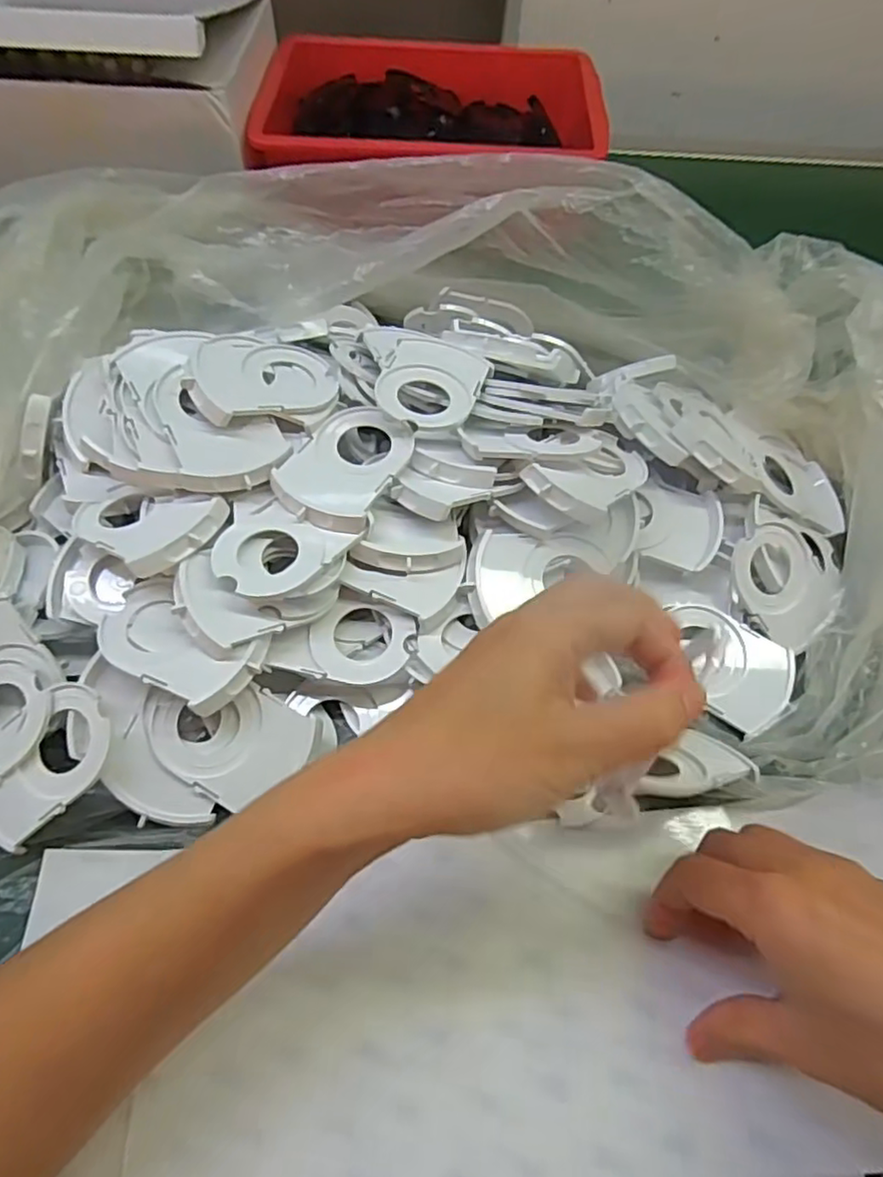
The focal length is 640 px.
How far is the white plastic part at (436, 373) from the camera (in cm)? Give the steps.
Opposite edges: (380, 371), (472, 411)
Real size ≈ 5.7 cm
Size in pixels = √((472 - 380)² + (411 - 371)²) = 100 px
Depth = focal length · real size / size in pixels = 640 · 5.7 / 100 = 36.5 cm
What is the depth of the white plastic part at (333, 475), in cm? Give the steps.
Opposite edges: (378, 409), (307, 519)
Real size ≈ 7.0 cm
Size in pixels = √((378 - 307)² + (519 - 409)²) = 131 px
Depth = focal length · real size / size in pixels = 640 · 7.0 / 131 = 34.2 cm
